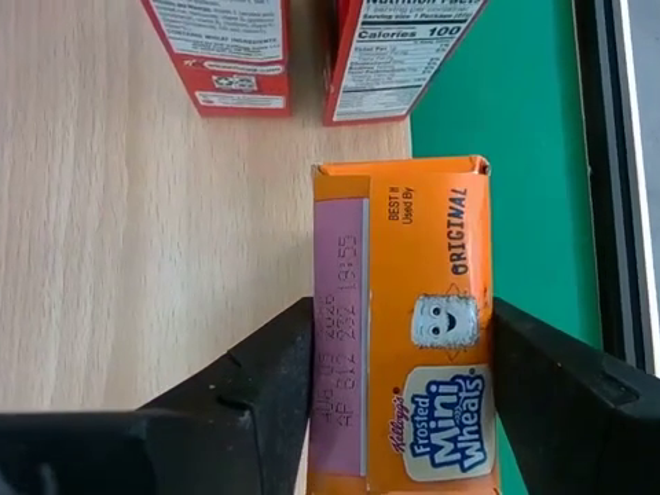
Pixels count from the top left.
Question: How far from the camera would you say the orange box at pixel x=404, y=316 is? No need to be exact.
Answer: 9 centimetres

Question: Could you estimate how far pixel x=465, y=444 is from the camera? No need to be exact.
Answer: 9 centimetres

Question: distance from camera to pixel x=294, y=459? No need to be exact.
Answer: 8 centimetres

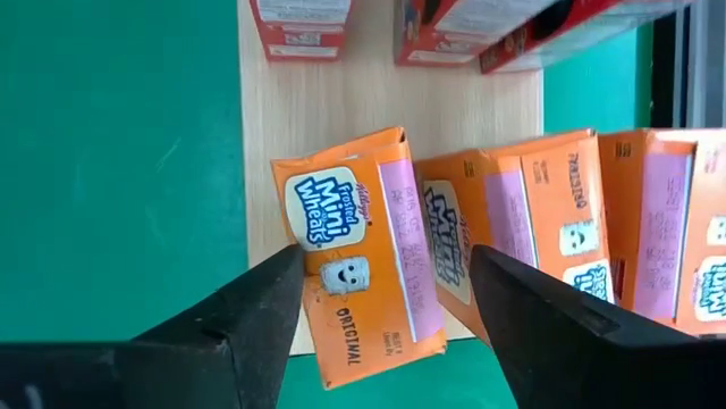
Question: How far from the camera would you say pixel x=185, y=258 is? No need to be exact.
Answer: 26 centimetres

Question: Could you estimate how far pixel x=499, y=19 is from the camera? No need to be exact.
Answer: 16 centimetres

Question: distance from camera to the red boxes at pixel x=301, y=26? No need to be exact.
Answer: 17 centimetres

